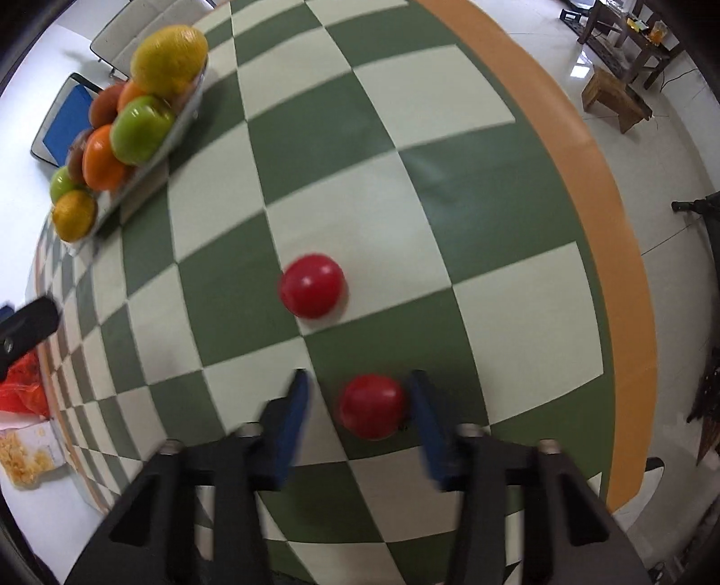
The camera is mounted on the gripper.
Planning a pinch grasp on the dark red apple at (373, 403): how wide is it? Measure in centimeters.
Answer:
That'd be about 3.1 centimeters.
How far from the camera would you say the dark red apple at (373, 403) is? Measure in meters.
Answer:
Around 0.118 meters.
